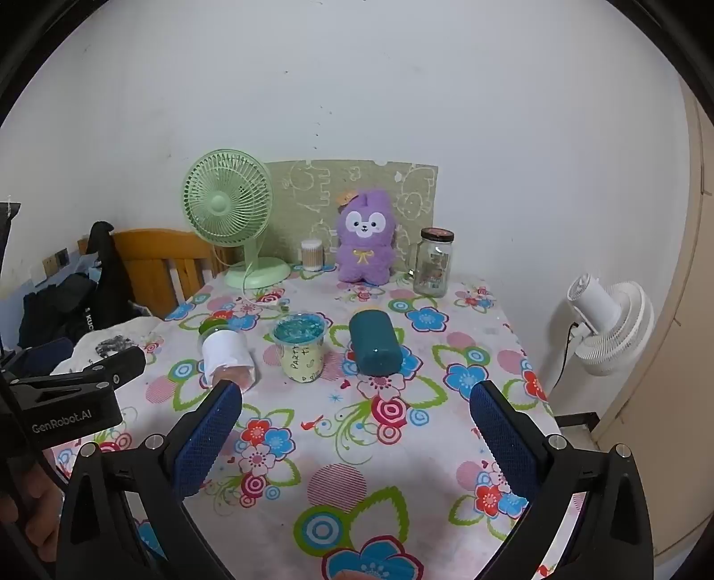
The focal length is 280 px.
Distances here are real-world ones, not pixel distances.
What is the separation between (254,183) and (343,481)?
1.716 ft

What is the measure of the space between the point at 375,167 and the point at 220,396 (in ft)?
2.15

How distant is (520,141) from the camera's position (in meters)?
0.52

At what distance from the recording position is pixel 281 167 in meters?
0.64

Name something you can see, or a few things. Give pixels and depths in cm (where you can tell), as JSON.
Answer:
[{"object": "white-wrapped cup", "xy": [228, 357], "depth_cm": 31.6}, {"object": "teal cup", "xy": [374, 342], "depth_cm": 37.0}, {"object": "Party cup", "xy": [302, 347], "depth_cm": 33.8}, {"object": "white fan", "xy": [607, 321]}]

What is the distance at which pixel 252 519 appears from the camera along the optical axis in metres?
0.19

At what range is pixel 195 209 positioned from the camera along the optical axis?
1.644 ft

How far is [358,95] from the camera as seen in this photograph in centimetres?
52.9

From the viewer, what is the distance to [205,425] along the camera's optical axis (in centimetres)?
7.3

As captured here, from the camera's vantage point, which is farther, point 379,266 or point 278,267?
point 278,267

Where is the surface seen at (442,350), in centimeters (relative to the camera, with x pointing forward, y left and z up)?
(43.5, -14.3, -7.5)

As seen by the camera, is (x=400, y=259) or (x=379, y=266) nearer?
(x=379, y=266)

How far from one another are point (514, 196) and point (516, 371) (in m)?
0.47

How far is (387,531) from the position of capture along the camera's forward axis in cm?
18.9

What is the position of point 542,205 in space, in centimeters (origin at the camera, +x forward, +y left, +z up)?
(58.7, -51.1, 26.9)

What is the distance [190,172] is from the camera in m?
0.46

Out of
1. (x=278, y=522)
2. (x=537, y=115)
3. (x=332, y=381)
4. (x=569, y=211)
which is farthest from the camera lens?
(x=569, y=211)

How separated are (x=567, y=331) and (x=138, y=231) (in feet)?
5.11
